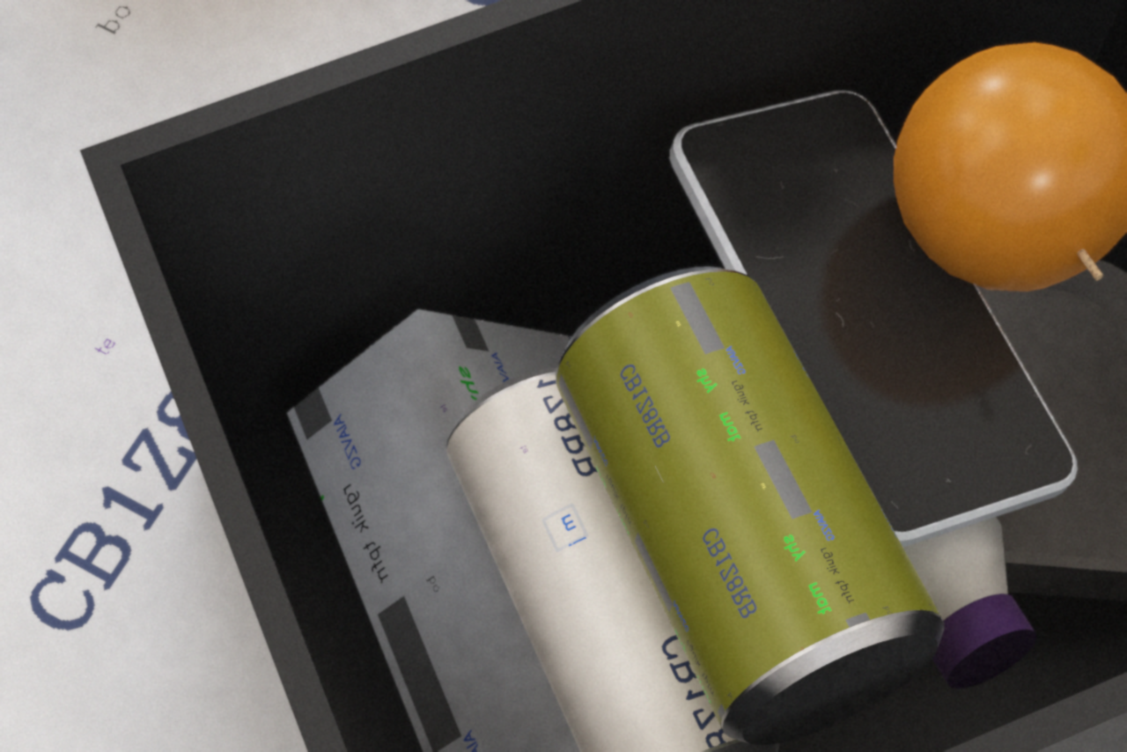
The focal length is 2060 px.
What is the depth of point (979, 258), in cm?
60.7
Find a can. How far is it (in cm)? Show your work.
Pixel: (745, 506)
Opposite edges: (638, 285), (853, 715)
Apparent span = √((853 − 638)² + (715 − 285)²) = 481 px
Actual span ≈ 13.3 cm
Distance = focal length × actual span ÷ apparent span = 2060 × 13.3 ÷ 481 = 57.0 cm
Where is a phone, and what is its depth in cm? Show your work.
Pixel: (874, 313)
Opposite edges: (754, 110), (990, 518)
Apparent span = √((990 − 754)² + (518 − 110)²) = 471 px
Actual span ≈ 15.3 cm
Distance = focal length × actual span ÷ apparent span = 2060 × 15.3 ÷ 471 = 66.9 cm
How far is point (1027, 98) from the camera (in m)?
0.592
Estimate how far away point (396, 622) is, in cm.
67.6
